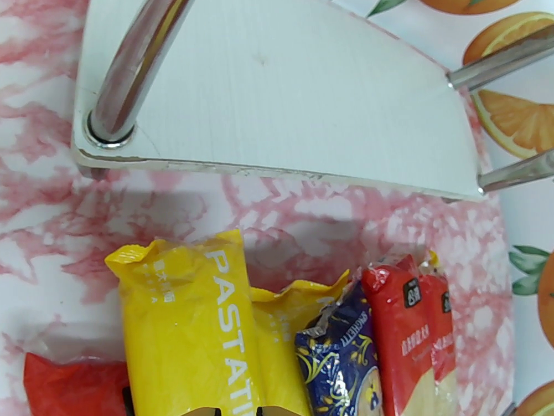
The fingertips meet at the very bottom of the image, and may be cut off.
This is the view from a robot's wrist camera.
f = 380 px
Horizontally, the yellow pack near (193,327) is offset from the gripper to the left.
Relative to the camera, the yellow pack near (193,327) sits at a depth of 7.4 in.
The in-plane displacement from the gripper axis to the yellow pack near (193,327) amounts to 0.5 in to the left and 1.7 in down.
